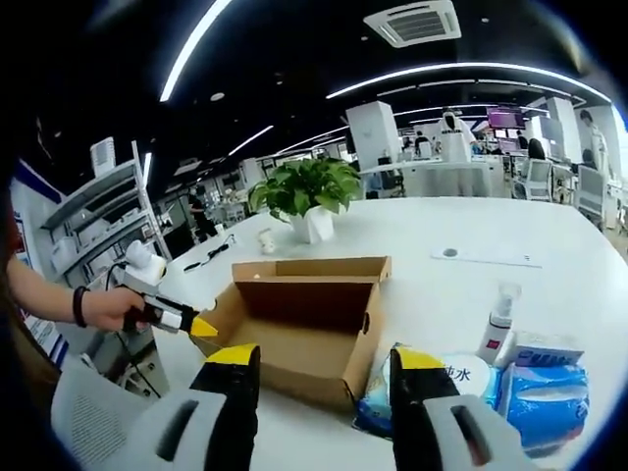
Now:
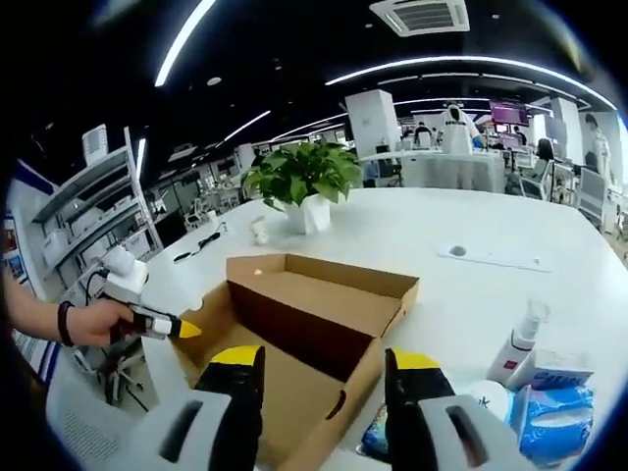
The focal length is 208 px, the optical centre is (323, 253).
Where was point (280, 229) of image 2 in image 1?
[286, 239]
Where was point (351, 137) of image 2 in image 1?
[353, 150]
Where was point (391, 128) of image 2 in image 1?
[391, 139]
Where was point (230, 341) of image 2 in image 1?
[239, 338]
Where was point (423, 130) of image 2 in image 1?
[423, 139]
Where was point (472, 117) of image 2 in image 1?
[471, 124]
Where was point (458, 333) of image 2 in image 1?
[448, 322]
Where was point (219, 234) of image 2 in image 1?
[227, 245]
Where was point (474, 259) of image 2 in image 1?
[465, 259]
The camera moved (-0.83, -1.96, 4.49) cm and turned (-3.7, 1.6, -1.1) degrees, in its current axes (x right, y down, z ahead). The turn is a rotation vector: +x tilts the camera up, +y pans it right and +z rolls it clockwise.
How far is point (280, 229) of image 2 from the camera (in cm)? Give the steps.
In image 1: (286, 239)
Lens distortion: small
Without the rotation = (286, 239) rotated by (3.7, -1.6, 1.1) degrees = (280, 225)
Shift in y = 225 - 229 = -4 px, too small to triangulate
Estimated depth ~ 81.4 cm
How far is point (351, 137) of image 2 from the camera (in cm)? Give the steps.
In image 1: (353, 150)
Lens distortion: too large to triangulate
Estimated depth ~ 522.5 cm
